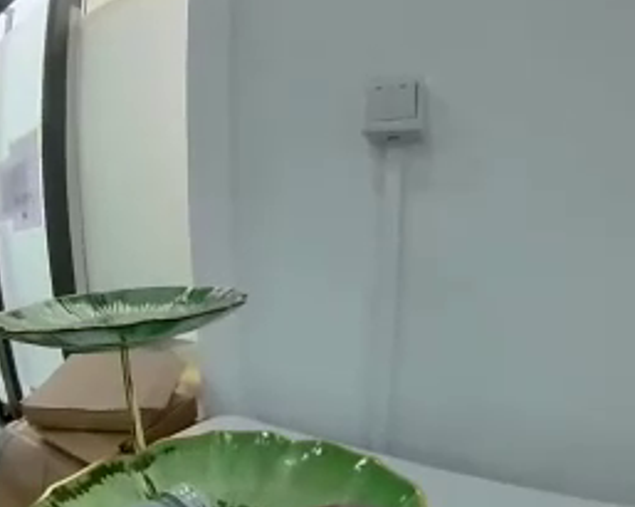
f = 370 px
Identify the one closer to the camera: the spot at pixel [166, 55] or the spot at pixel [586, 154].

the spot at pixel [586, 154]

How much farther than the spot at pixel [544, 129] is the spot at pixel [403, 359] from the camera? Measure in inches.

3.1 inches

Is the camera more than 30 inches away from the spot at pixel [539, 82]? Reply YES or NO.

NO

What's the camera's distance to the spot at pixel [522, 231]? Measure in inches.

19.2 inches

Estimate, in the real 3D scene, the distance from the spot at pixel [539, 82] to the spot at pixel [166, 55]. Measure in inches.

41.7 inches

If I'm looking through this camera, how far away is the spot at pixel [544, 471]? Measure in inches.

18.1 inches

